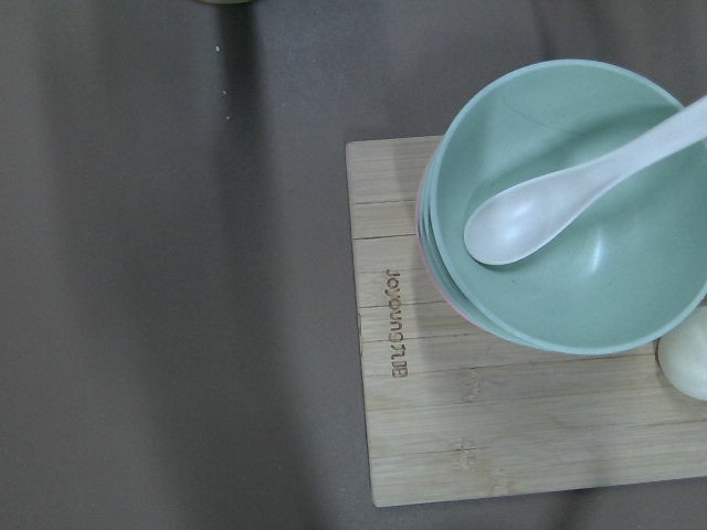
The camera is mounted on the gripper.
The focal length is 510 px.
Prompt: Estimate the camera's range to the point at [347, 367]. (in m) Round it. Tell me briefly.
Response: Roughly 0.34 meters from the viewpoint.

Prompt: What's the length of the vector from the point at [347, 367] to the point at [464, 186] (m)? Round it. Answer in a sentence.
Response: My estimate is 0.15 meters.

Prompt: In this picture, how far from the camera is the point at [167, 317] (m)? Round it. Answer in a sentence.
Response: I'd say 0.34 meters.

Prompt: Estimate depth: the point at [508, 423]. (in m) Round it. Tell me briefly.
Response: Depth: 0.33 meters.

Prompt: I'm checking: the point at [179, 389] further than 0.5 meters from the camera?
Response: no

